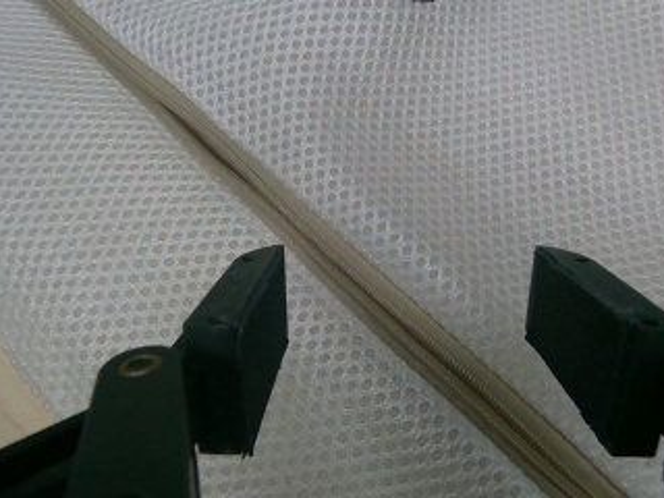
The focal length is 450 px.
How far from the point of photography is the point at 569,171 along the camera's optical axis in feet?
0.49

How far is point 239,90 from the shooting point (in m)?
0.16

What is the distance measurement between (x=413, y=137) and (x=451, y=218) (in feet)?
0.10

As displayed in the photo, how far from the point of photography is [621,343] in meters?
0.07

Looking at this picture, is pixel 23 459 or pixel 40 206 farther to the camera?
pixel 40 206

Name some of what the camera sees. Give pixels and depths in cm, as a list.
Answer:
- zipper (366, 301): 13.9 cm

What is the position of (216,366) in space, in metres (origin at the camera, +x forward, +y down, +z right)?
(0.071, 0.018, -0.018)

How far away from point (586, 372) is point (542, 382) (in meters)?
0.04

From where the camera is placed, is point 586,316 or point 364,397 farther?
point 364,397

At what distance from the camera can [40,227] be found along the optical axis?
0.510 feet

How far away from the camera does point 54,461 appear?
2.63 inches

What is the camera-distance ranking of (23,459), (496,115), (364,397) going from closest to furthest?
(23,459) → (364,397) → (496,115)

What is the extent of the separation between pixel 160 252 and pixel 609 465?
140 millimetres

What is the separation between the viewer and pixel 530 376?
0.395 ft

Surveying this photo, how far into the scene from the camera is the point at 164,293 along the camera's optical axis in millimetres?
146

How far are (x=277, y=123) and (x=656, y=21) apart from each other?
14.2 cm

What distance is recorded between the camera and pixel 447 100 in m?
0.16

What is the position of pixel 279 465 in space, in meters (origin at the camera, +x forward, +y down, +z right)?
(0.130, 0.062, -0.015)
